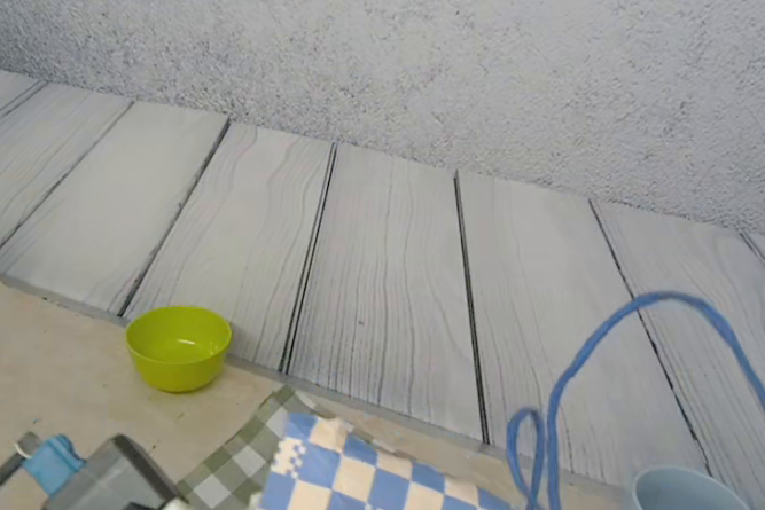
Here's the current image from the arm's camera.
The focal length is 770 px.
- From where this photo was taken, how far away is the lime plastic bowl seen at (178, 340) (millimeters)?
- 815mm
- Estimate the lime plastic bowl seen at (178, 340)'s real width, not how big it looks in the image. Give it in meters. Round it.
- 0.10m
